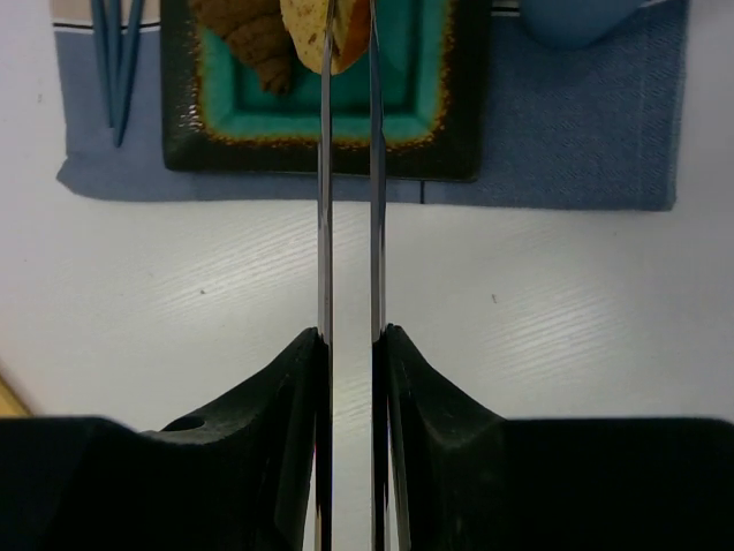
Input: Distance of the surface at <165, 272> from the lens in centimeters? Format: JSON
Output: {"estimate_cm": 34.1}
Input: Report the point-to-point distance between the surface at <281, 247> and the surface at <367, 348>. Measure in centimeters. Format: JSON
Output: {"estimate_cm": 9.4}
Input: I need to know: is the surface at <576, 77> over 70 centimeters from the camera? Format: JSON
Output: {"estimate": false}
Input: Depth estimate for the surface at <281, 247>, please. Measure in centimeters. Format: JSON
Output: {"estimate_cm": 32.3}
